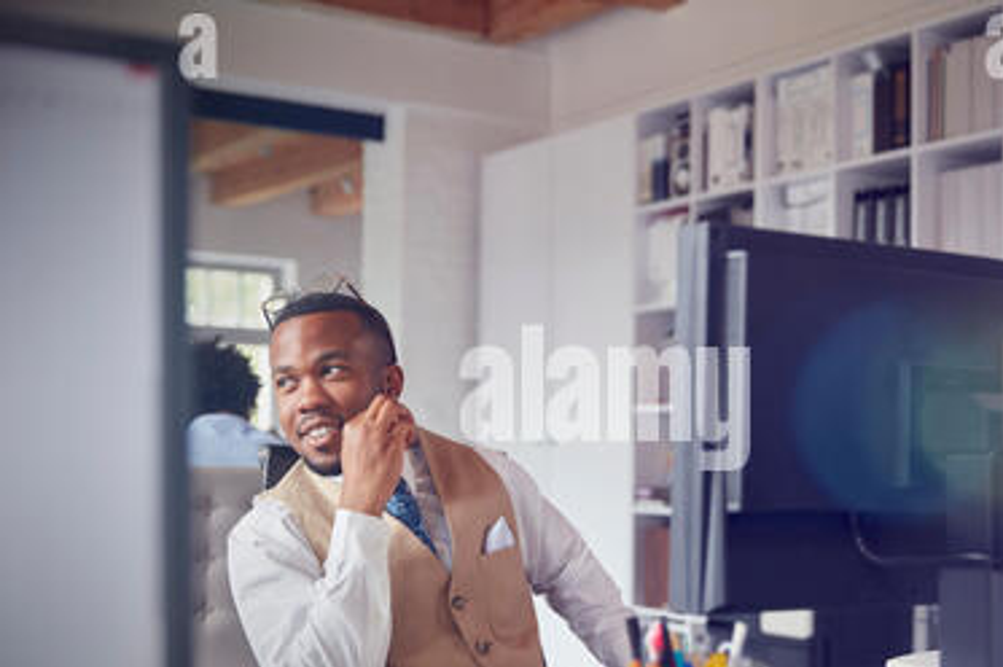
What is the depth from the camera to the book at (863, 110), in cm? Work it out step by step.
Edges: (861, 72), (861, 157)
Actual size parallel to the image plane ~ 25.5 cm
Size in the image = 157 - 72 = 85 px
Focal length ~ 1290 px
Depth = focal length * actual size / size in the image = 1290 * 25.5 / 85 = 387.0 cm
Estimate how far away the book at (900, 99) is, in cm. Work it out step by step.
Edges: (901, 61), (901, 147)
Actual size parallel to the image plane ~ 25.0 cm
Size in the image = 147 - 61 = 86 px
Depth = focal length * actual size / size in the image = 1290 * 25.0 / 86 = 375.0 cm
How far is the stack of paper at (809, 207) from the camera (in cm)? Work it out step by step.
Edges: (817, 179), (817, 235)
Actual size parallel to the image plane ~ 17.4 cm
Size in the image = 235 - 179 = 56 px
Depth = focal length * actual size / size in the image = 1290 * 17.4 / 56 = 400.8 cm
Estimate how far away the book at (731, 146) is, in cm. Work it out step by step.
Edges: (728, 105), (728, 187)
Actual size parallel to the image plane ~ 27.4 cm
Size in the image = 187 - 105 = 82 px
Depth = focal length * actual size / size in the image = 1290 * 27.4 / 82 = 431.0 cm
